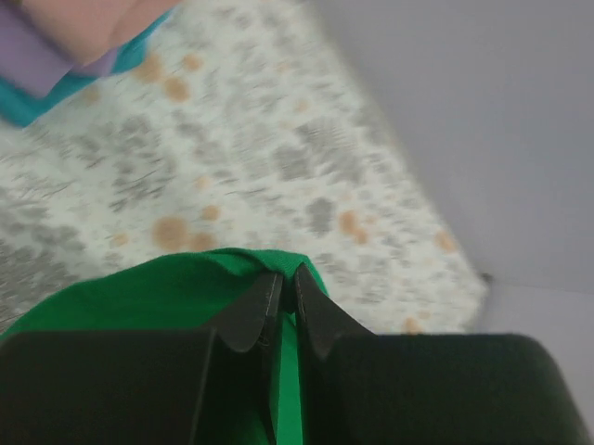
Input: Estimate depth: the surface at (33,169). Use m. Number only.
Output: 0.345
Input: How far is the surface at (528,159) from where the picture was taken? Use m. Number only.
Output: 0.580
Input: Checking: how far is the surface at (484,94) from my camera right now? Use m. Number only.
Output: 0.524
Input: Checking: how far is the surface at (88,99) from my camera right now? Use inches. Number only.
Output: 14.9
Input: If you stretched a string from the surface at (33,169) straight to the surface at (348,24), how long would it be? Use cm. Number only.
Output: 45.0
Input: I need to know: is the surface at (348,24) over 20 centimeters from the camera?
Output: yes
